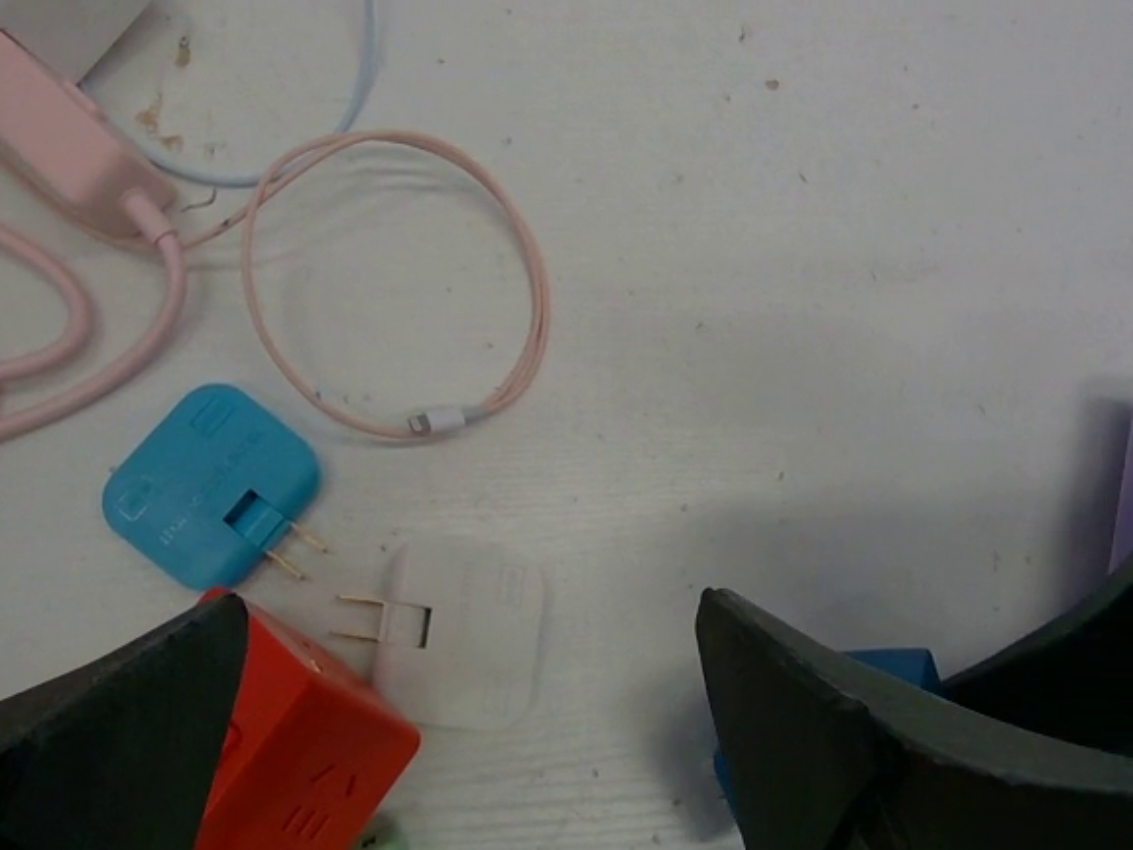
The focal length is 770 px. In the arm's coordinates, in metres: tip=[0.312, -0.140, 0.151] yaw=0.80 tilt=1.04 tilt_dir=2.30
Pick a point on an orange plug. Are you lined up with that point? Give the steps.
Orange plug: pixel (317, 748)
Spot straight below the gripper: (444, 616)
Gap right in the picture ≈ -0.036 m
Gap up in the picture ≈ -0.036 m
Picture right, in the arm's axes = (cos(yaw), sin(yaw)) = (cos(0.80), sin(0.80)) = (0.697, 0.717)
Picture up, in the arm's axes = (-sin(yaw), cos(yaw)) = (-0.717, 0.697)
Move = gap right × picture right + gap up × picture up = -0.036 × (0.697, 0.717) + (-0.036) × (-0.717, 0.697) = (0.001, -0.051) m
Target = tip + move = (0.312, -0.140) + (0.001, -0.051) = (0.313, -0.191) m
Distance to move = √(0.001² + (-0.051)²) = 0.051 m
Lined up (within 0.02 m)? 0.051 ≥ 0.02, so no
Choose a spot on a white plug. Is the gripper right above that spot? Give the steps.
White plug: pixel (67, 34)
Spot straight below the gripper: (444, 616)
Gap right in the picture ≈ -0.140 m
Gap up in the picture ≈ 0.206 m
Picture right, in the arm's axes = (cos(yaw), sin(yaw)) = (cos(0.80), sin(0.80)) = (0.697, 0.717)
Picture up, in the arm's axes = (-sin(yaw), cos(yaw)) = (-0.717, 0.697)
Move = gap right × picture right + gap up × picture up = -0.140 × (0.697, 0.717) + 0.206 × (-0.717, 0.697) = (-0.245, 0.043) m
Target = tip + move = (0.312, -0.140) + (-0.245, 0.043) = (0.067, -0.097) m
Distance to move = √((-0.245)² + 0.043²) = 0.249 m
Lined up (within 0.02 m)? 0.249 ≥ 0.02, so no
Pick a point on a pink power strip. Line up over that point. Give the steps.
Pink power strip: pixel (42, 126)
Spot straight below the gripper: (444, 616)
Gap right in the picture ≈ -0.138 m
Gap up in the picture ≈ 0.159 m
Picture right, in the arm's axes = (cos(yaw), sin(yaw)) = (cos(0.80), sin(0.80)) = (0.697, 0.717)
Picture up, in the arm's axes = (-sin(yaw), cos(yaw)) = (-0.717, 0.697)
Move = gap right × picture right + gap up × picture up = -0.138 × (0.697, 0.717) + 0.159 × (-0.717, 0.697) = (-0.210, 0.012) m
Target = tip + move = (0.312, -0.140) + (-0.210, 0.012) = (0.102, -0.128) m
Distance to move = √((-0.210)² + 0.012²) = 0.210 m
Lined up to begin with (within 0.02 m)? 0.210 ≥ 0.02, so no
